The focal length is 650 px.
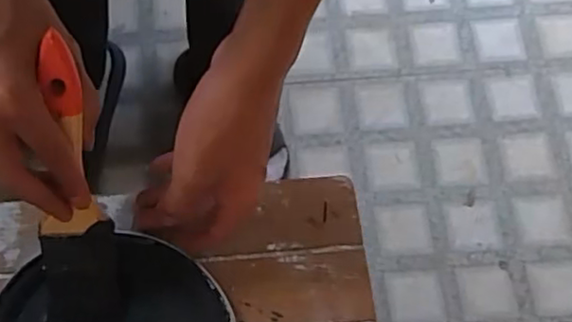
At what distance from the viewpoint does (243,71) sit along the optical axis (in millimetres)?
364

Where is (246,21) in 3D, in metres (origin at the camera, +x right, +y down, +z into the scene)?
(-0.024, -0.073, 0.364)

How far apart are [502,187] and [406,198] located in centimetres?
14.6

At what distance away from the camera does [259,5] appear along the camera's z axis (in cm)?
35.9

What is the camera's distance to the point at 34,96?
343mm

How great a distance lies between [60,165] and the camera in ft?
1.203

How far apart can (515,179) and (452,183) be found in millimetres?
98

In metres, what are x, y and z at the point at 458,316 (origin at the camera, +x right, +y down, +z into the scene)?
(0.239, 0.225, 0.972)

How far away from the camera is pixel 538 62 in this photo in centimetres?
116.7

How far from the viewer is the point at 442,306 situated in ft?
3.199

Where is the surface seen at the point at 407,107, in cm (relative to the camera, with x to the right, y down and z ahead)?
(17.8, -7.7, 108.7)

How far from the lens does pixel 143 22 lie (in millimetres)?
1088

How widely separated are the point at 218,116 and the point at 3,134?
0.119m

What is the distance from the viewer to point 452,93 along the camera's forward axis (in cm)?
111.7

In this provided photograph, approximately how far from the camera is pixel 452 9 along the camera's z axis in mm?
1189
